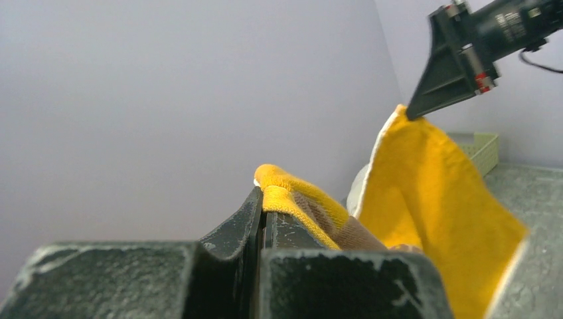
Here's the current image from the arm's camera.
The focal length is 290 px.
The distance from the camera to the surface at (559, 207) is 22.0 inches.
The distance from the camera to the surface at (317, 201) is 5.7 inches.
The distance from the camera to the surface at (485, 16) is 10.9 inches.
The distance from the camera to the surface at (525, 264) is 19.1 inches.
The distance from the camera to the surface at (413, 193) is 14.5 inches.
The distance from the camera to the surface at (93, 33) is 22.9 inches.
